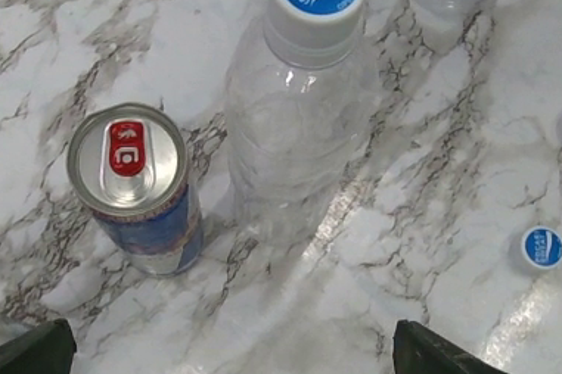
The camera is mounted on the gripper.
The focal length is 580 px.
Which side edge of the image does the capped bottle at pixel (303, 93) fail to be nearer to than the can at pixel (133, 189), left or right? -> left
If a hand at the photo's centre reaches for the can at pixel (133, 189), does it go right or left? -> left
